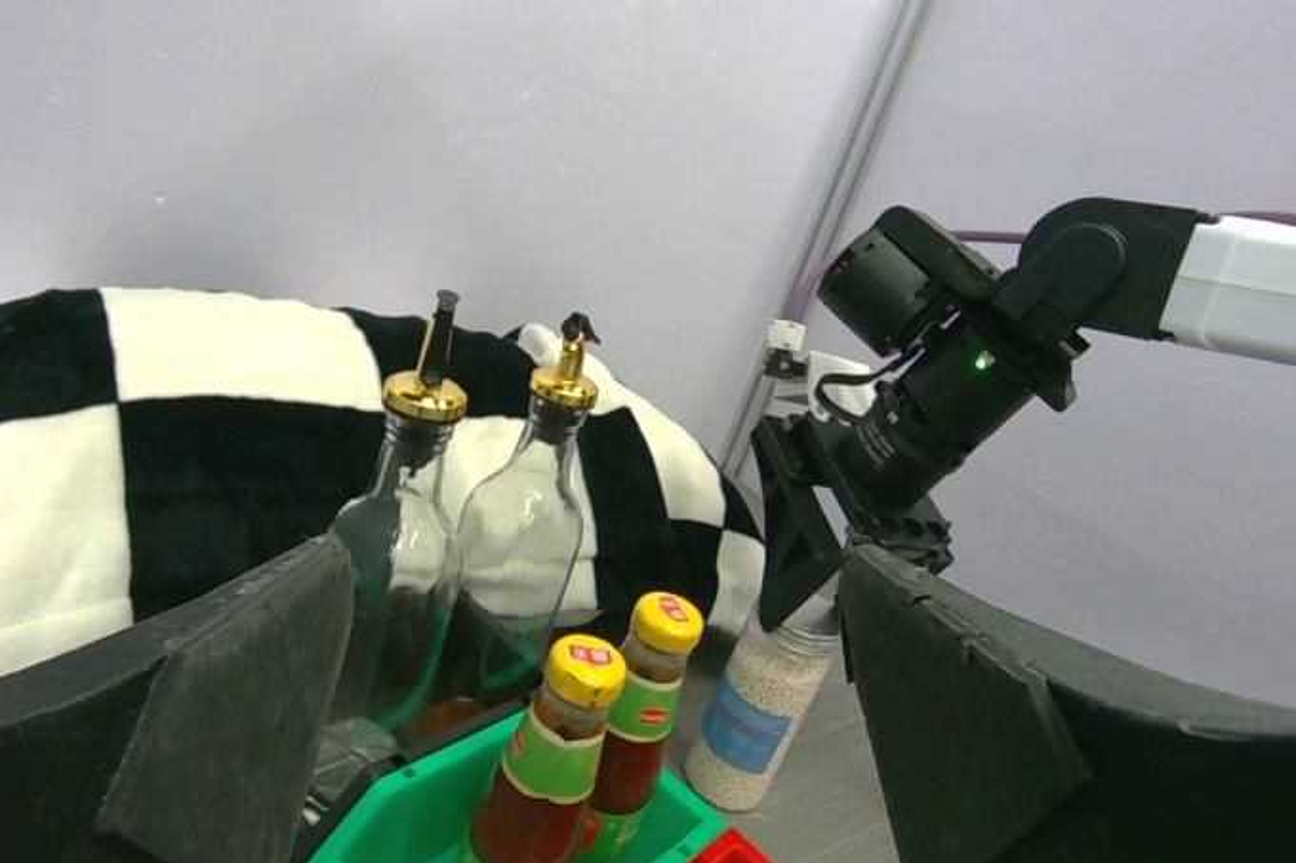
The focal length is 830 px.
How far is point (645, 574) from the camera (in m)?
0.602
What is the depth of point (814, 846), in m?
0.543
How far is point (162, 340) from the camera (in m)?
0.476
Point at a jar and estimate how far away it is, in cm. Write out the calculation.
Location: (780, 658)
Endpoints: (721, 679), (801, 720)
Apparent size = √((801 − 721)² + (720 − 679)²) = 90 px
Physical size ≈ 5.5 cm
Depth = focal length × physical size ÷ apparent size = 830 × 5.5 ÷ 90 = 50.7 cm
